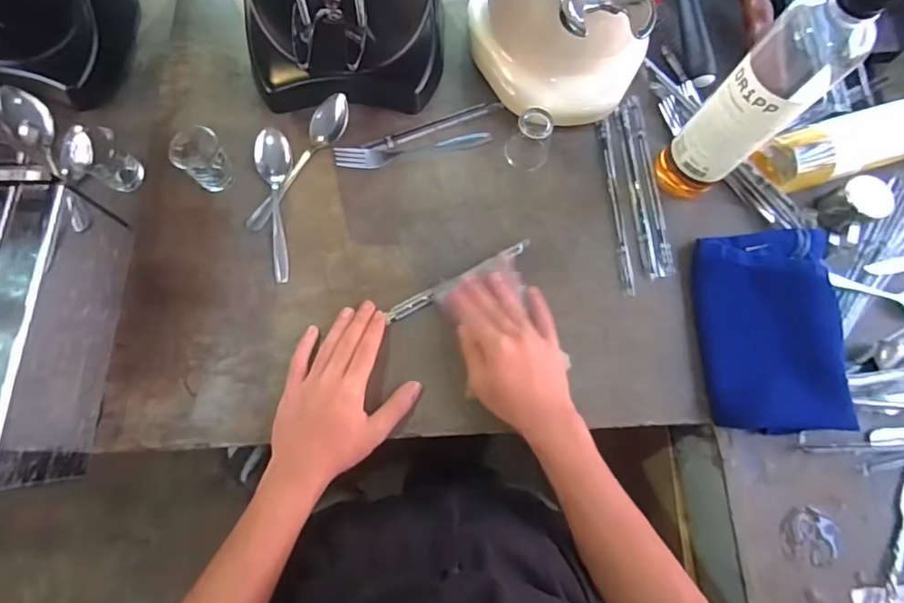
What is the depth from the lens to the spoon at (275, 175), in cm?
54.0
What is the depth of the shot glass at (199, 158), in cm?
53.4
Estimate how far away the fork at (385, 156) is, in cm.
57.1
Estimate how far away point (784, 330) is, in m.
0.492
